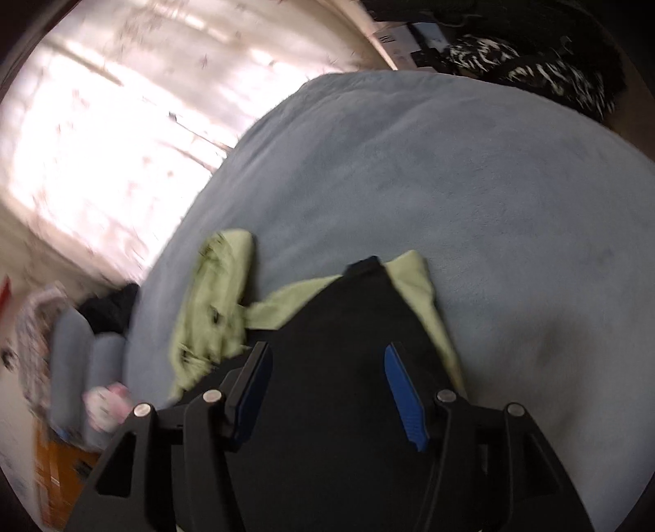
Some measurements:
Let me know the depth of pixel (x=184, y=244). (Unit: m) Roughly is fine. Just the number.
0.71
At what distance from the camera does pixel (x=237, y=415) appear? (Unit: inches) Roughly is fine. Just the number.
3
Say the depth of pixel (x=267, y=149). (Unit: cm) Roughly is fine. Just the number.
57
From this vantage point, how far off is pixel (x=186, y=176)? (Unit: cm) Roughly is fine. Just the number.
95
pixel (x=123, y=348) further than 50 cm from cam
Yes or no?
Yes.
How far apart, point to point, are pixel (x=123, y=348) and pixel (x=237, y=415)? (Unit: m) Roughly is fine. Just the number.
1.25
